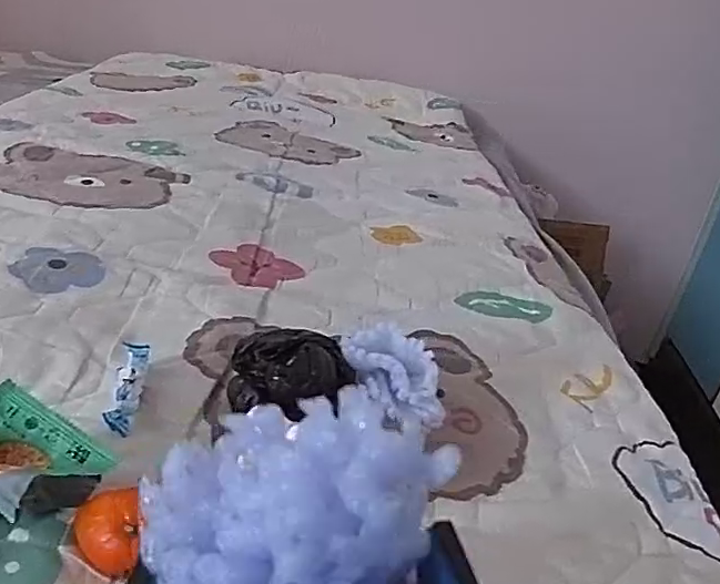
### How much further from the lens than the fluffy lilac wad near (287, 559) is the spot at (502, 129)? In mm, please.
It's 1612 millimeters farther away.

### The spot at (7, 183) or the spot at (596, 573): which one is nearer the camera?
Should be the spot at (596, 573).

### Could you figure out which of the spot at (194, 86) and the spot at (155, 177) is farther away?
The more distant is the spot at (194, 86).

### Say which is more distant from the camera: the spot at (297, 166) or the spot at (52, 395).
The spot at (297, 166) is the more distant one.

### What's the as-the-crow-flies distance from the fluffy lilac wad near (287, 559) to the spot at (7, 183)? In mm, please.
Somewhere around 699 millimeters.

